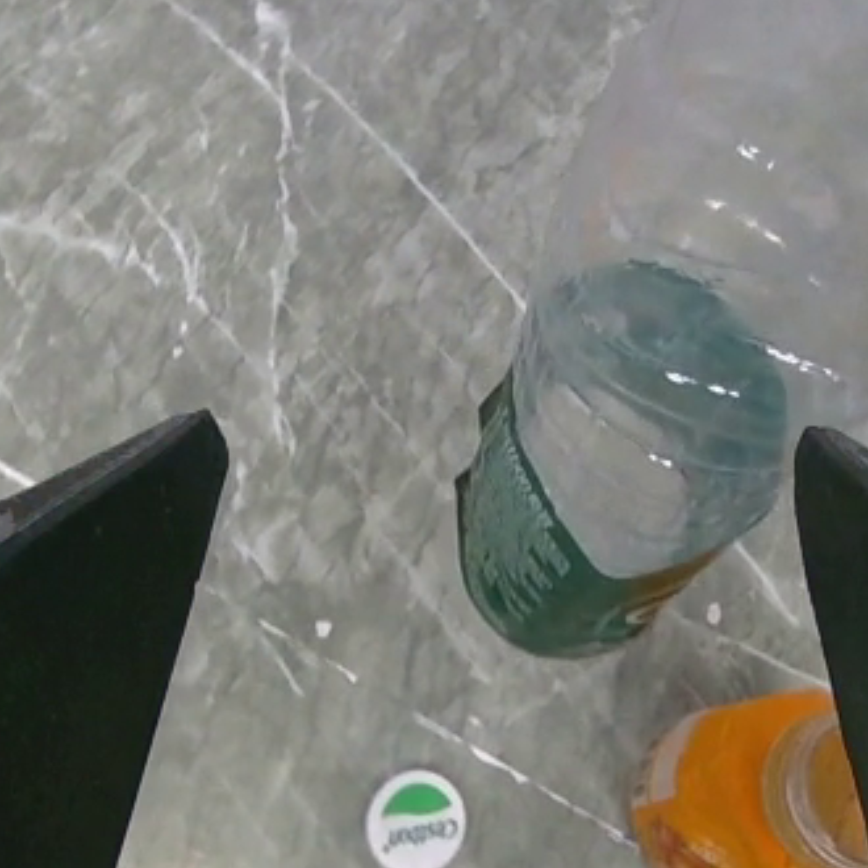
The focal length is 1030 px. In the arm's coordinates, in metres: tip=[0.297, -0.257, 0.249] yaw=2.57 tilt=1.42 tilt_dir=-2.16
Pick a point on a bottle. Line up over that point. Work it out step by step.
Bottle: at (748, 814)
Where the gripper would land: (427, 725)
Offset right in the picture ≈ 0.083 m
Offset up in the picture ≈ -0.032 m
Picture right, in the arm's axes = (cos(yaw), sin(yaw)) = (cos(2.57), sin(2.57)) = (-0.841, 0.541)
Picture up, in the arm's axes = (-sin(yaw), cos(yaw)) = (-0.541, -0.841)
Move = offset right · picture right + offset up · picture up = 0.083 · (-0.841, 0.541) + (-0.032) · (-0.541, -0.841) = (-0.052, 0.072) m
Target = tip + move = (0.297, -0.257) + (-0.052, 0.072) = (0.245, -0.185) m
Length of the move = √((-0.052)² + 0.072²) = 0.089 m
Lined up before the move (within 0.02 m)? 0.089 ≥ 0.02, so no
